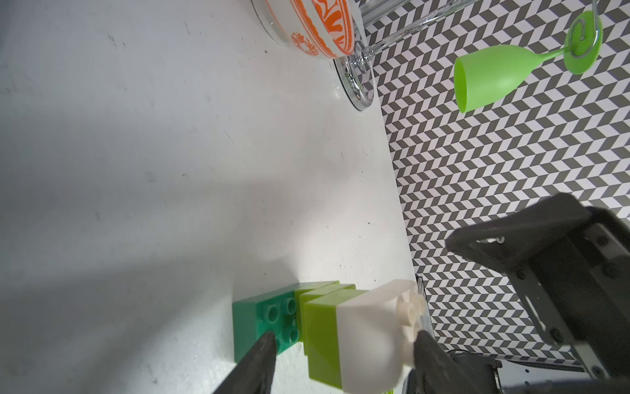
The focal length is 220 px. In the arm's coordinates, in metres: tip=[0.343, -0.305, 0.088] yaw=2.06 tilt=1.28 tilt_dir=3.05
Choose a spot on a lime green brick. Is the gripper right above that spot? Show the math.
Lime green brick: at (320, 309)
Going straight down, the gripper lands at: (244, 334)
Gap right in the image ~ 0.010 m
Gap up in the image ~ 0.010 m
Image right, in the arm's axes = (cos(yaw), sin(yaw)) = (cos(2.06), sin(2.06)) = (-0.470, 0.883)
Image up, in the arm's axes = (-sin(yaw), cos(yaw)) = (-0.883, -0.470)
Move = gap right * image right + gap up * image up = 0.010 * (-0.470, 0.883) + 0.010 * (-0.883, -0.470) = (-0.014, 0.004) m
New position = tip + move = (0.343, -0.305) + (-0.014, 0.004) = (0.329, -0.301) m
Distance to move = sqrt((-0.014)**2 + 0.004**2) = 0.015 m
Lined up (within 0.02 m)? 0.015 < 0.02, so yes
